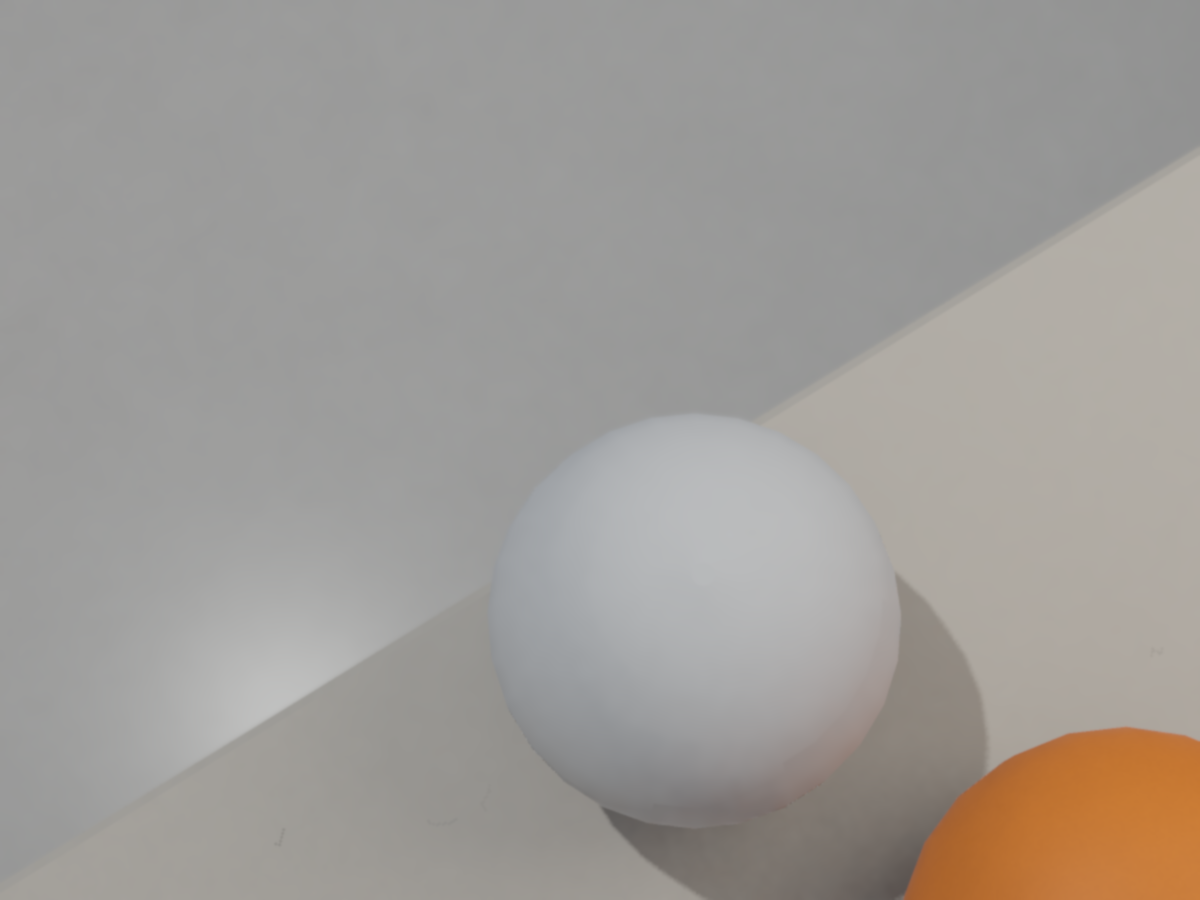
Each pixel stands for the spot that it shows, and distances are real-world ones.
Straight-line distance, pixel x=1019, y=551 to pixel x=702, y=764: nine centimetres.
Of pixel x=1022, y=297 and pixel x=702, y=764, the more remote from the camera is pixel x=1022, y=297.
Measured from the camera, pixel x=703, y=459 is twenty-eight centimetres away.
The depth of pixel x=137, y=284 is one hundred sixteen centimetres.
Between pixel x=1022, y=297 and pixel x=1105, y=744, the distance is ten centimetres.
Pixel x=1105, y=744 has a depth from the camera of twenty-eight centimetres.
Out of pixel x=767, y=743 and pixel x=1019, y=551, the one further from the camera is pixel x=1019, y=551.
